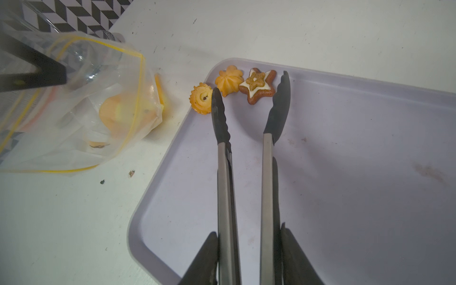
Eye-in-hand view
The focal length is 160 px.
the move, not forward, that aims the claw at the brown star? -> Right by 1.1 inches, up by 2.4 inches.
In the image from the wrist camera, what shift lines the gripper up on the orange swirl? -> Left by 0.4 inches, up by 2.5 inches.
